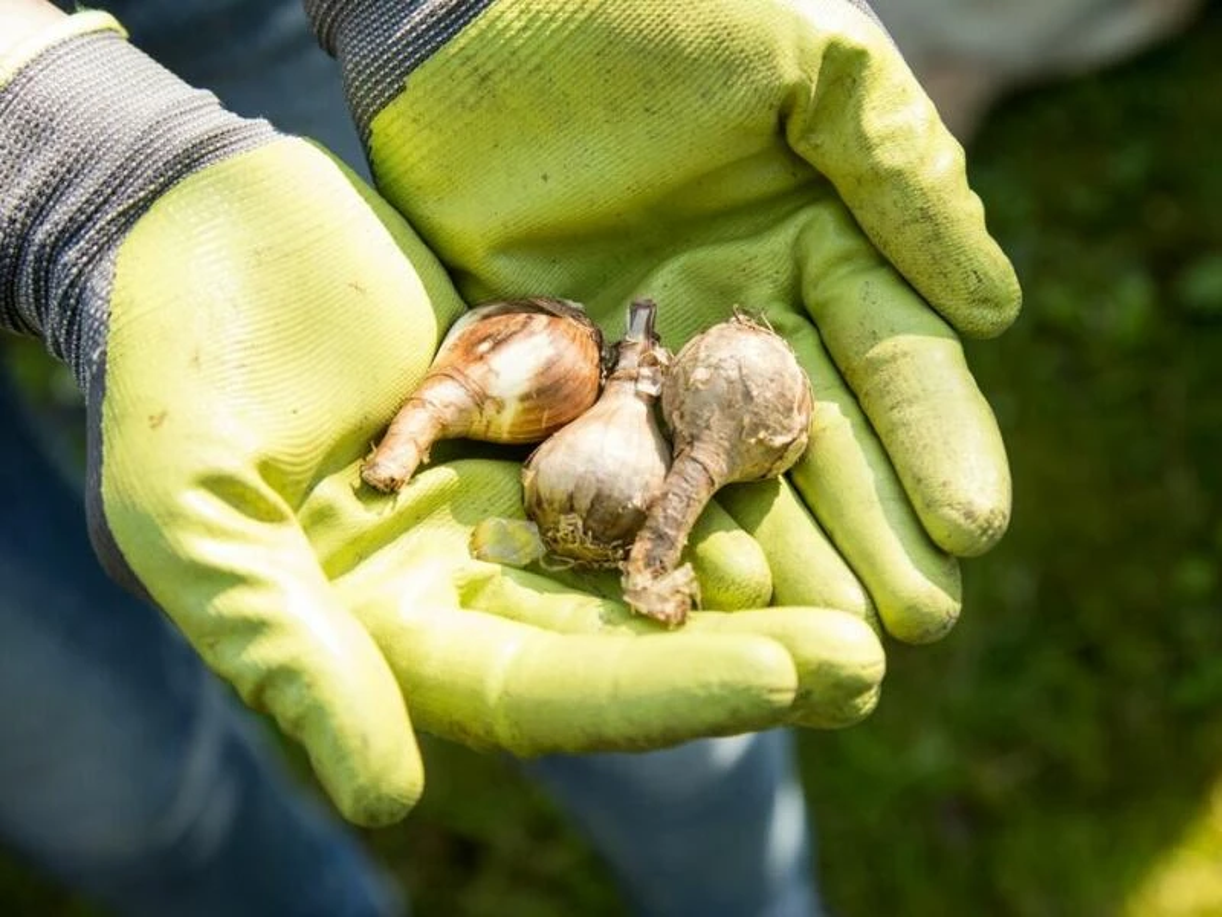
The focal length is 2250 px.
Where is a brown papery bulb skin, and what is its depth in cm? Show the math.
Location: (715, 447)
Edges: (642, 612), (770, 330)
Span in the image = √((770 - 642)² + (612 - 330)²) = 310 px
Real span ≈ 7.2 cm
Depth = focal length · real span / span in the image = 2250 · 7.2 / 310 = 52.3 cm
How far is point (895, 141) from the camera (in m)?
0.54
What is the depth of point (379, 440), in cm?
53.5
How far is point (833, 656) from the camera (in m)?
0.48
